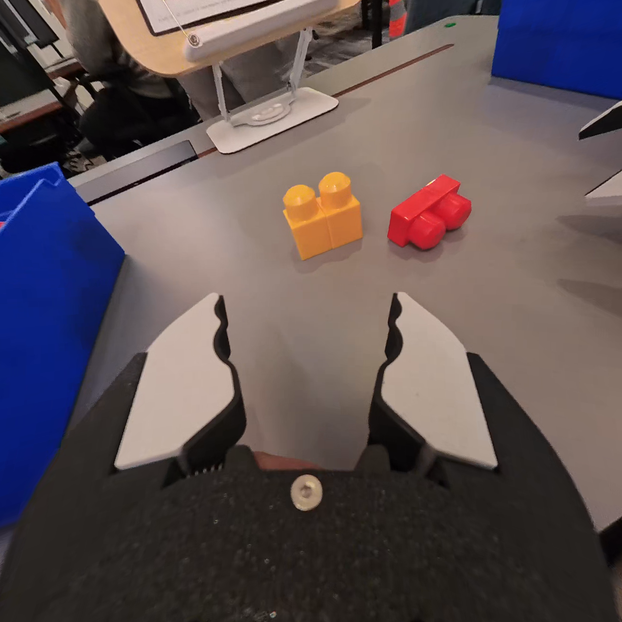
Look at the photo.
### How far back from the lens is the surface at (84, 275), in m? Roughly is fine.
Looking through the camera, the surface at (84, 275) is about 0.25 meters away.

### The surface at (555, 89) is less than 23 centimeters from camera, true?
No

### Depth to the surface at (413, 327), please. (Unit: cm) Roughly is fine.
From the lens, the surface at (413, 327) is about 10 centimeters away.

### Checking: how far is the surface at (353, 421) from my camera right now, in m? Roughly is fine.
From where the picture was taken, the surface at (353, 421) is about 0.16 meters away.

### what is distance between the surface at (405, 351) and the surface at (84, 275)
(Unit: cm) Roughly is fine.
From the surface at (405, 351) to the surface at (84, 275) it is 30 centimeters.

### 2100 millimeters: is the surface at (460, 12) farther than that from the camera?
No

